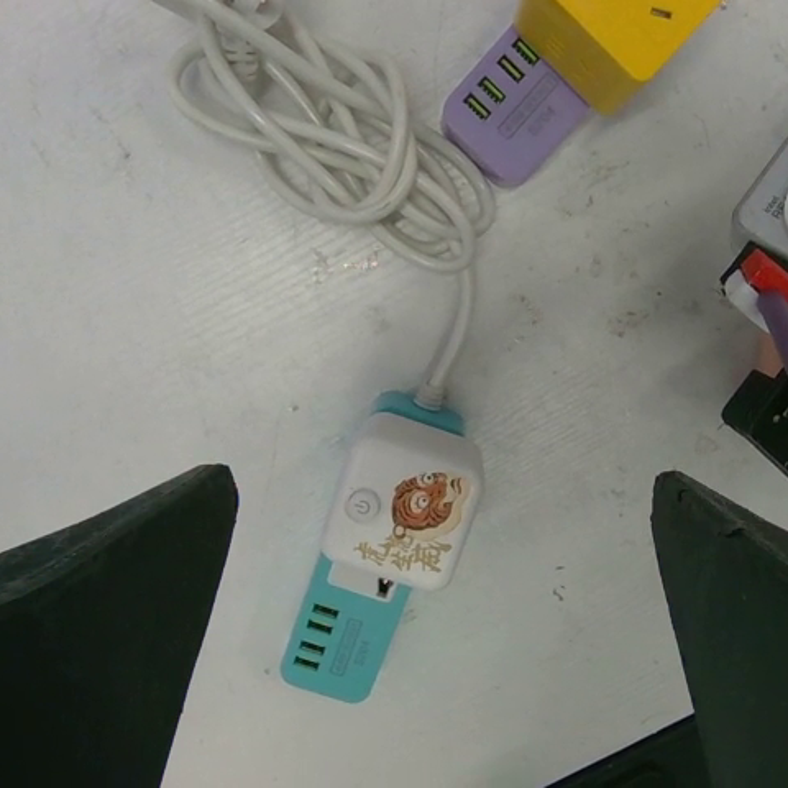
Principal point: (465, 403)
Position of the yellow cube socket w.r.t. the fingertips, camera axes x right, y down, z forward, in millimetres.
(55, -146, 103)
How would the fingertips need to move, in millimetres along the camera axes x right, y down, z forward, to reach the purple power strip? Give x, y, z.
(27, -146, 164)
